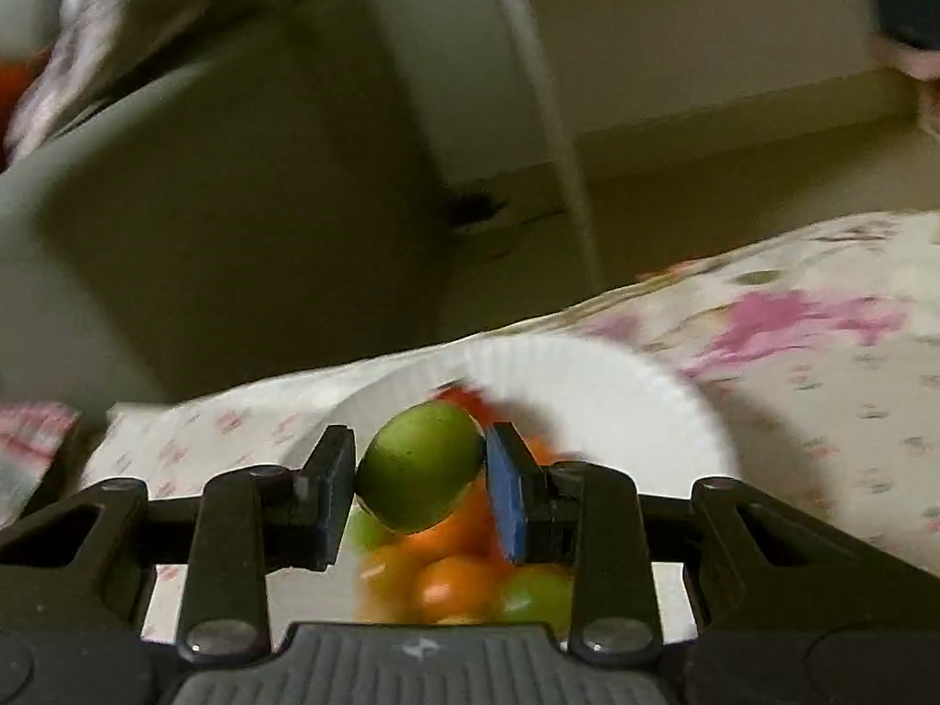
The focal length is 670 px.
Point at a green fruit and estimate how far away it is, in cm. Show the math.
Position in the image: (420, 463)
Edge pixels: (377, 519), (462, 409)
Size in the image = sqrt((462 - 377)^2 + (519 - 409)^2) = 139 px
Physical size: about 3.0 cm
Depth = focal length * physical size / size in the image = 670 * 3.0 / 139 = 14.5 cm
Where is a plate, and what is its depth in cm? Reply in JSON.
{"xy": [605, 406], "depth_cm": 28.6}
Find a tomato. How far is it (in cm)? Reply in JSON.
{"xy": [460, 585], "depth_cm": 23.2}
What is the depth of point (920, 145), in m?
0.941
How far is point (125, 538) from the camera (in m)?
0.075
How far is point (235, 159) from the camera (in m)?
0.575
